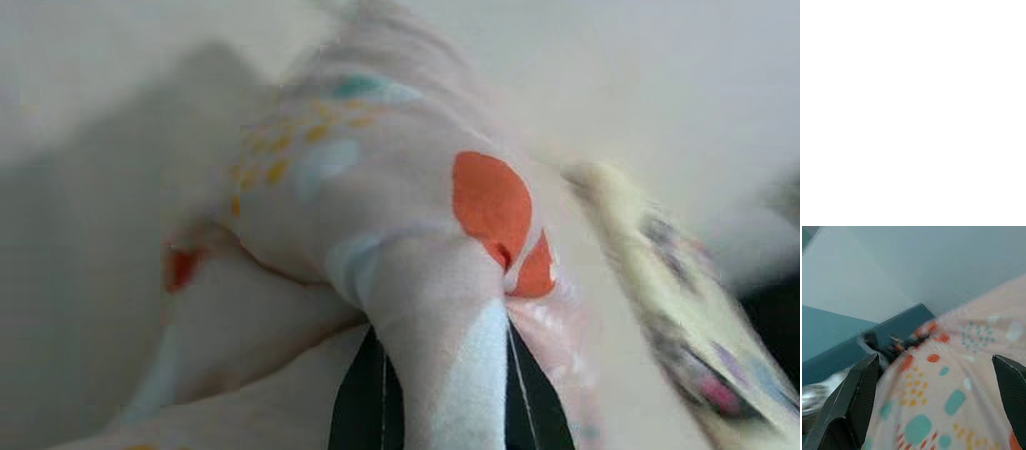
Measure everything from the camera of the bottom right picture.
is the spot at (821, 440) behind the spot at (978, 257) depth-wise
Yes or no?

No.

What is the true 3D distance from the spot at (1022, 399) to the spot at (821, 440) (centimetres)?

7.9

Identify whichever of the spot at (874, 383) and the spot at (843, 403) lies farther from the camera.

spot at (874, 383)

closer one? the spot at (1022, 399) / the spot at (887, 405)

spot at (1022, 399)

Let me know the depth of the spot at (977, 253). Give it in centimetres.

84.8

